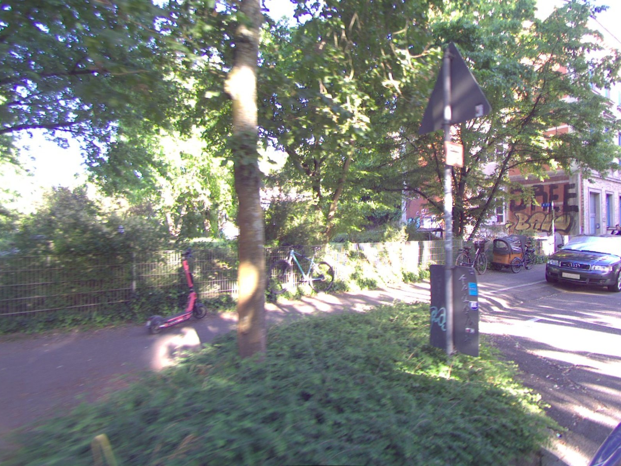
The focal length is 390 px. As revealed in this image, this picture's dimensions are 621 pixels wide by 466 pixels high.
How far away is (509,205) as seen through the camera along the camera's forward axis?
59.5 ft

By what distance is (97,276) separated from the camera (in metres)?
6.52

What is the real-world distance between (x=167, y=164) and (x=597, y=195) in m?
27.6

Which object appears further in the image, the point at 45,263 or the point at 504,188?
the point at 504,188

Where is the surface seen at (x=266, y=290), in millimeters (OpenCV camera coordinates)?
(-915, 1171, 8206)

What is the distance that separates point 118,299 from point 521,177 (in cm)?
2079

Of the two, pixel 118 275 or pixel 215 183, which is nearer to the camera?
pixel 118 275

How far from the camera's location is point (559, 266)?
1023 cm

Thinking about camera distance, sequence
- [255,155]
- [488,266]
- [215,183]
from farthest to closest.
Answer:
[215,183] > [488,266] > [255,155]

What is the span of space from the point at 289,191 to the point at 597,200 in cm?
1845

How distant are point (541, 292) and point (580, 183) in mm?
12198

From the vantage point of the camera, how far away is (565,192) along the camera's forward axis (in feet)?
62.1

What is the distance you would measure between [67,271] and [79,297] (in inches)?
48.7

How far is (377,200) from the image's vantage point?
38.3 ft

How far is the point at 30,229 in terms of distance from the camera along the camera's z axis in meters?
6.10

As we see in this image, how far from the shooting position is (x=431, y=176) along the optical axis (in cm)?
1721

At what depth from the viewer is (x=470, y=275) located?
39.7 ft

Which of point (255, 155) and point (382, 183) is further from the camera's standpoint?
point (382, 183)

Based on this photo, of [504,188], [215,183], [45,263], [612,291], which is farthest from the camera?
[215,183]

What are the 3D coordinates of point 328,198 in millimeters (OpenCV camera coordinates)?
(585, -1049, 12043)

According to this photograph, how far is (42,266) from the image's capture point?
6.13m

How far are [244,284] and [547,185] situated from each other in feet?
57.9

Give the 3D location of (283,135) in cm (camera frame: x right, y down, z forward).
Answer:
(-30, -107, 439)
